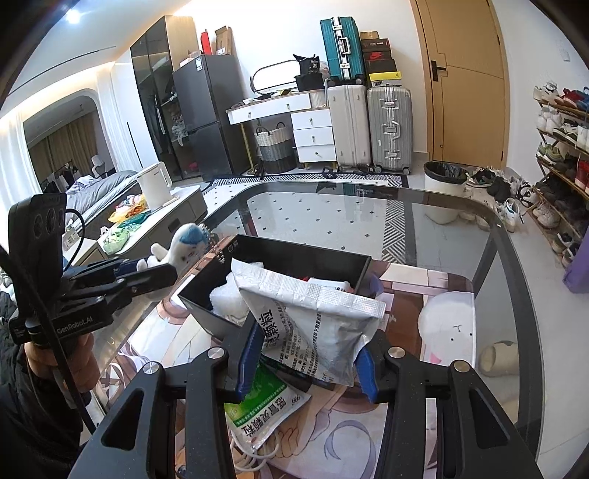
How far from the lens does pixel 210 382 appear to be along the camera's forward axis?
6.2 centimetres

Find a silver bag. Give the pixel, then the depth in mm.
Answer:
(309, 324), 90 mm

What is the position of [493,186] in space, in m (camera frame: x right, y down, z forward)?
(1.433, -0.526, 1.218)

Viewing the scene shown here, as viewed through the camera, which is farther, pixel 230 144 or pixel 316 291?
pixel 230 144

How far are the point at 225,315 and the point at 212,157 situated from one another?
2412 millimetres

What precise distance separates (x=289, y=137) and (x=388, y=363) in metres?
2.217

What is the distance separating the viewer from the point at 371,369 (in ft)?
0.238

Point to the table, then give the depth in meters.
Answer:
(404, 228), 0.425 meters

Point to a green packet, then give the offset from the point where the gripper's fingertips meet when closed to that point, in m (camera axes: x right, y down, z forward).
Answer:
(263,413), offset (-0.036, 0.095, 0.023)

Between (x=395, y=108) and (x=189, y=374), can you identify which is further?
(x=395, y=108)

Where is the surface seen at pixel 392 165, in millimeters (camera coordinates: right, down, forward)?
(709, -734, 1648)

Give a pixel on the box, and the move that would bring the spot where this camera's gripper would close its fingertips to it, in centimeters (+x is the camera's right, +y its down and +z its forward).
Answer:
(280, 258), offset (-3.3, -3.3, 15.5)

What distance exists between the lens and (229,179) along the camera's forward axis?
7.286ft

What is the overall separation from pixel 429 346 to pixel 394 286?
0.096 metres

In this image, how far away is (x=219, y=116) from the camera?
181.1 centimetres

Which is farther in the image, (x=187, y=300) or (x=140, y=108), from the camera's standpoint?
(x=140, y=108)

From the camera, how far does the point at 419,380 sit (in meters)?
0.060

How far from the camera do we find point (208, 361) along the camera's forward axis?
7.2cm

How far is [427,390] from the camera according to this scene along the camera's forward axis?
62 mm

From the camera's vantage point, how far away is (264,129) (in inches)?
75.70

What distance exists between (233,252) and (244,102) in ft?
6.632
